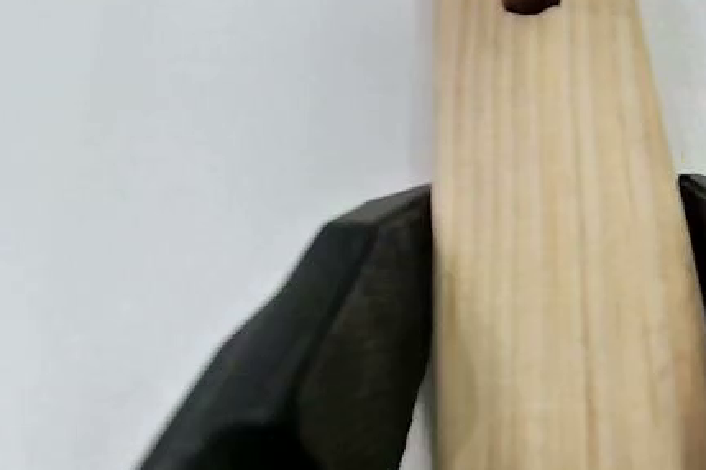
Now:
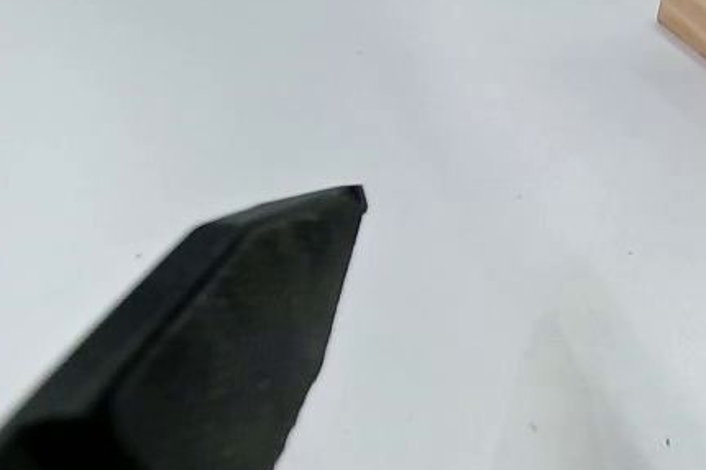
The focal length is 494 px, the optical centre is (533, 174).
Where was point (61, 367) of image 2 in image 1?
on the gripper
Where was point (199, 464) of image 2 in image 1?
on the gripper
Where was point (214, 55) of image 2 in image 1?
out of view
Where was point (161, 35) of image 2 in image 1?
out of view
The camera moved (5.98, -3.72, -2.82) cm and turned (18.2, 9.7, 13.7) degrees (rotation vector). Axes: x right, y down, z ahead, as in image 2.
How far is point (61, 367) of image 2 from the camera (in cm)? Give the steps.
In image 1: it moves with the camera, so can't triangulate
Estimated depth ≈ 4.8 cm
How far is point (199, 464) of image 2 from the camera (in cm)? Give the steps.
In image 1: it moves with the camera, so can't triangulate
Estimated depth ≈ 5.5 cm
